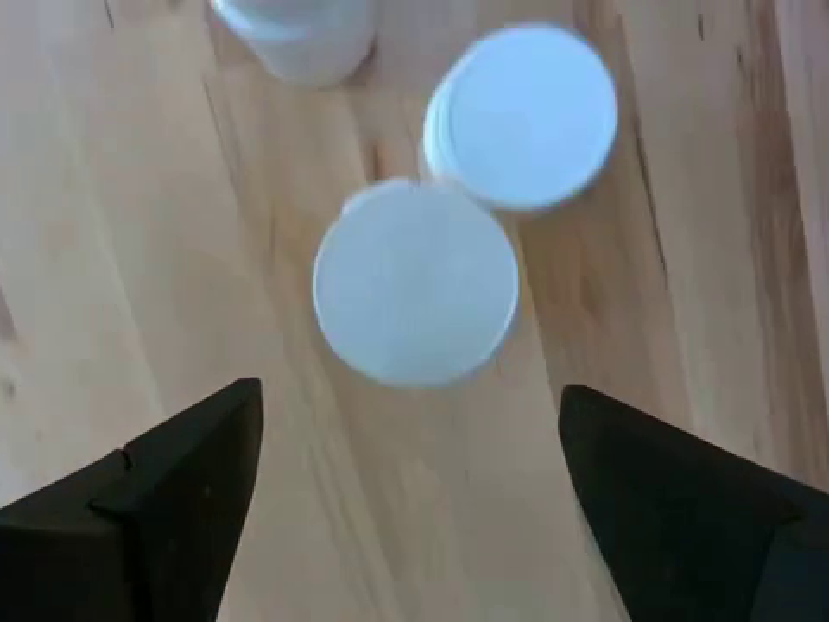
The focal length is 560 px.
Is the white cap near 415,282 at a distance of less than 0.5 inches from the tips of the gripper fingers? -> no
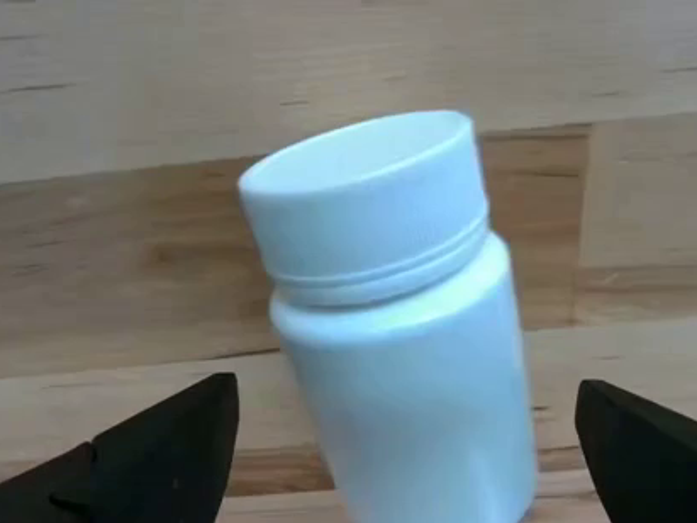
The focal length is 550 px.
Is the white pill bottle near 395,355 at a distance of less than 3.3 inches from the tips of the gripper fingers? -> yes
